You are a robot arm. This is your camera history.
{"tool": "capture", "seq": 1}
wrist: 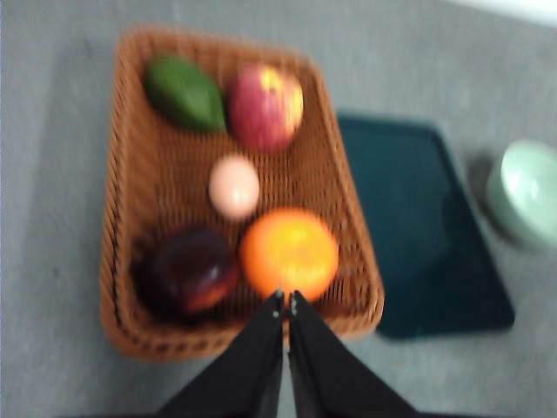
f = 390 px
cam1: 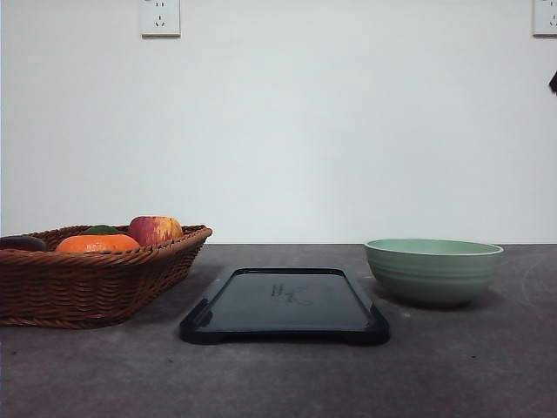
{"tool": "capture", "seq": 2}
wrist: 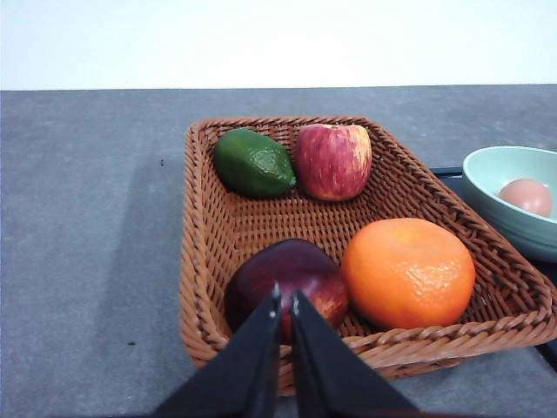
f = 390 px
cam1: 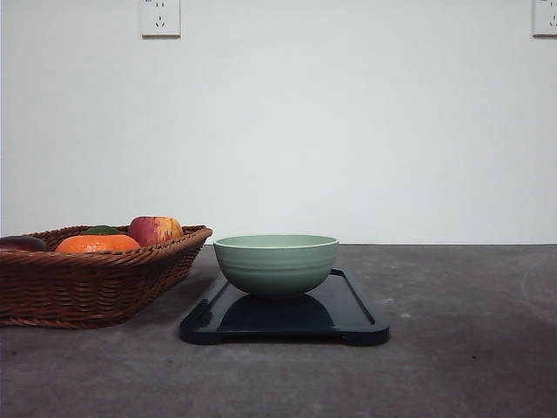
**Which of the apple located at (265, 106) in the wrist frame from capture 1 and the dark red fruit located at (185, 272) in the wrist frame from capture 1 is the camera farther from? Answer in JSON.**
{"estimate": "apple"}

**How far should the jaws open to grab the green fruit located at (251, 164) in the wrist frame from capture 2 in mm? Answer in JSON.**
{"estimate_mm": 81}

